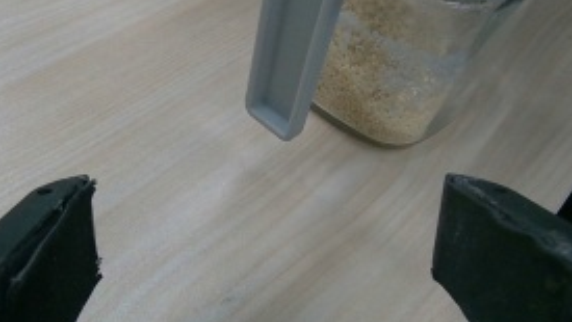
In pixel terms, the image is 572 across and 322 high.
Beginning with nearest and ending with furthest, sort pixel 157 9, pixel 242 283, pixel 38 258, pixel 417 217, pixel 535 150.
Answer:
pixel 38 258 → pixel 242 283 → pixel 417 217 → pixel 535 150 → pixel 157 9

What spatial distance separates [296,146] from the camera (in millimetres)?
183

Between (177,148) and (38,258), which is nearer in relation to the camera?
(38,258)

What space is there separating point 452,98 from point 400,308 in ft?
0.271

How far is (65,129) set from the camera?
17.0cm

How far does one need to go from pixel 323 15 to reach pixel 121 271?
0.098 m

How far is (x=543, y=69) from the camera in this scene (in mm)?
239

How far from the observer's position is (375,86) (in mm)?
168

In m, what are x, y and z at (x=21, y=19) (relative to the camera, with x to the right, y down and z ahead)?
(-0.129, -0.070, 0.207)

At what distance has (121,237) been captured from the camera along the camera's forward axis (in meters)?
0.146

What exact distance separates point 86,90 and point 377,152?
12.5 centimetres

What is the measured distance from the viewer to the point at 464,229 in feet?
0.301

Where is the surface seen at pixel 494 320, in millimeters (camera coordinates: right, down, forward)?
(36, 28, 83)

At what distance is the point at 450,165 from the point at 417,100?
0.036 m

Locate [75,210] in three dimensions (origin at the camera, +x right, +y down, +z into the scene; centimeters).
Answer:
(-3.9, 0.9, 8.0)

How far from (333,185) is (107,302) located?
0.090 metres

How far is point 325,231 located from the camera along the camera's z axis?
6.30 inches

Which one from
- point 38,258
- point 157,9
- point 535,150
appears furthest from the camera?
point 157,9

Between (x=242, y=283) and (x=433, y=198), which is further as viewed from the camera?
(x=433, y=198)

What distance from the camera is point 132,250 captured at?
0.472ft

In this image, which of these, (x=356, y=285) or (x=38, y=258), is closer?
(x=38, y=258)

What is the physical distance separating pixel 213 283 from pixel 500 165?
4.95 inches

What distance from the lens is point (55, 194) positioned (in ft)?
0.262
